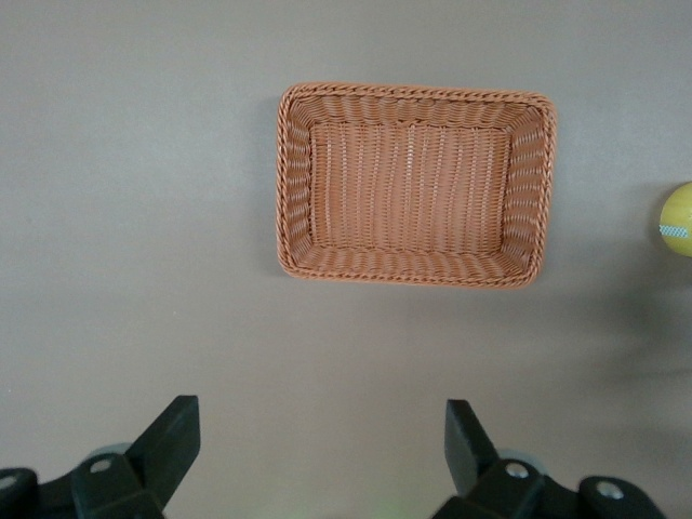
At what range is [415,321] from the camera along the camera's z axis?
2.040 feet

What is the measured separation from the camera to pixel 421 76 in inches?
22.17

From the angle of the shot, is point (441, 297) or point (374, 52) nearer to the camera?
point (374, 52)

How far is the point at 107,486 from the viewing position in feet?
0.327

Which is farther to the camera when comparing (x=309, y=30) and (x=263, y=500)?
(x=263, y=500)

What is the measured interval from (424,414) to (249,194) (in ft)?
1.390

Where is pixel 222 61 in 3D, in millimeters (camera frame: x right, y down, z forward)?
(-172, -276, 564)

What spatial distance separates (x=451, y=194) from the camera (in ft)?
1.922

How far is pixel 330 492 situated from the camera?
0.671 m

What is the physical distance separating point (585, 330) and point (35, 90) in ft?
2.811

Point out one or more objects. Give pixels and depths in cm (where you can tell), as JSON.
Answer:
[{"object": "tape", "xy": [678, 220]}, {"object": "basket", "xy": [411, 91], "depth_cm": 50.6}]

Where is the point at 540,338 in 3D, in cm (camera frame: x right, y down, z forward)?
(28.5, 11.2, 62.3)

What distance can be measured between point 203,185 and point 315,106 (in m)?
0.194

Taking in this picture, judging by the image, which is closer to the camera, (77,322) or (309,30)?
(309,30)

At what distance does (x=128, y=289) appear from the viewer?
0.620 meters

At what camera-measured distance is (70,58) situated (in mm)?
567

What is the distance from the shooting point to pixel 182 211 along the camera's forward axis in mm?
599

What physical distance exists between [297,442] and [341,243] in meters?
0.323
